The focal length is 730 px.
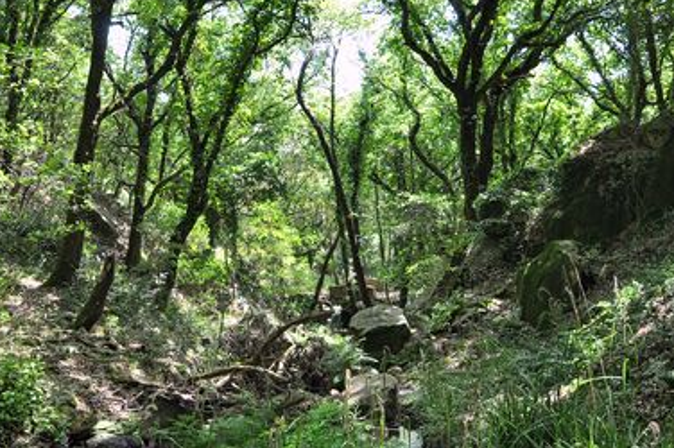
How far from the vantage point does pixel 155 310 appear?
14.7m

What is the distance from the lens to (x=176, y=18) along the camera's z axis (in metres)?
14.6

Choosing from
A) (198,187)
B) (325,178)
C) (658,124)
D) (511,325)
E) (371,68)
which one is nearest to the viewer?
(511,325)

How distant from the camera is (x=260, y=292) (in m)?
20.2

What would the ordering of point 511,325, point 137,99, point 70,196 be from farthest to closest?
point 137,99 > point 511,325 > point 70,196

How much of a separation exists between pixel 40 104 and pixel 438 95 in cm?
1645

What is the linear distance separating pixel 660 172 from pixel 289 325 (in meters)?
6.72

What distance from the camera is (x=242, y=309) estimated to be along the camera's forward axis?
17893mm

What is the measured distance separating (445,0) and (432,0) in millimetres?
347

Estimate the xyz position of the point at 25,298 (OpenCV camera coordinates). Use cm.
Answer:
(-542, 129, 1246)

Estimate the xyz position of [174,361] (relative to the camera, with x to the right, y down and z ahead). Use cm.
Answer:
(-271, 228, 1208)

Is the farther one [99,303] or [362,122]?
[362,122]

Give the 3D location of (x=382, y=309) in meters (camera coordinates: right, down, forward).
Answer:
(0.85, 1.60, 13.87)

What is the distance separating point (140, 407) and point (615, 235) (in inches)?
330

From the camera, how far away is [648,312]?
791 cm

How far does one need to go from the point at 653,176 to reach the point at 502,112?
12.4 meters

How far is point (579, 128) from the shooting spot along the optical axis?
2865 centimetres

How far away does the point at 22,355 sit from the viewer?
936 centimetres

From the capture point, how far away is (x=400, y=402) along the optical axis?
338 inches

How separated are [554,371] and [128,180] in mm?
20405

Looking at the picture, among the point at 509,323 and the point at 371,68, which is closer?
the point at 509,323

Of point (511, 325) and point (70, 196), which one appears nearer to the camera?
point (70, 196)

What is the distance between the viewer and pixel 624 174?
1322 cm
